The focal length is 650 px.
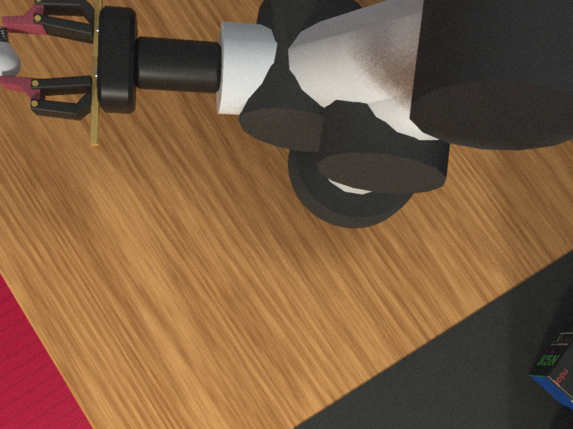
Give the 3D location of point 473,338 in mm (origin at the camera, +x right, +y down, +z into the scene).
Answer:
(173, 115, 603)

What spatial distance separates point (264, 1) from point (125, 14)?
11.2cm

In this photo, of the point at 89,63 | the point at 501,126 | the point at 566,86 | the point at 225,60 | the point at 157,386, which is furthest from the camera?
the point at 89,63

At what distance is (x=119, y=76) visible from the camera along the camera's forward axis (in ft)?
1.566

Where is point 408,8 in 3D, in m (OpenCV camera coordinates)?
(0.071, -0.120, 0.379)

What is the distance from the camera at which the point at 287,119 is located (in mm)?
497

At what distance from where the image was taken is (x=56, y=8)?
0.496 metres

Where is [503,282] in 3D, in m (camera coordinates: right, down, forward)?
(0.206, 0.064, 0.618)

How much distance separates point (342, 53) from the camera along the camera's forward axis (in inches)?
16.83

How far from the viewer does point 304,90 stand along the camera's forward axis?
1.570 ft

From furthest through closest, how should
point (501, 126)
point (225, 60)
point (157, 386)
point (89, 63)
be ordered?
point (89, 63) > point (157, 386) > point (225, 60) > point (501, 126)

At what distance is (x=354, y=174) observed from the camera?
0.479m

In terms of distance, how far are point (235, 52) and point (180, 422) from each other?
1.037ft

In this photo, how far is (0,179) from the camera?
1.953ft

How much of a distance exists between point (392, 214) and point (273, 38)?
0.636ft

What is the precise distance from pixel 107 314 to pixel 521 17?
0.423 metres

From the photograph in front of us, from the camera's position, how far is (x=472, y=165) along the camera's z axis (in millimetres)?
640

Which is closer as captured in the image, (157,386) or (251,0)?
(157,386)

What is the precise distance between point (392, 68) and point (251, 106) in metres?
0.139

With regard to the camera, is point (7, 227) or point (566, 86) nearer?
point (566, 86)

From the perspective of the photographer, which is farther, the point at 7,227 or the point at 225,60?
the point at 7,227

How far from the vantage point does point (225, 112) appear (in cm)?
52.1

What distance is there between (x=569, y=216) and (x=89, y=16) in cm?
47.5
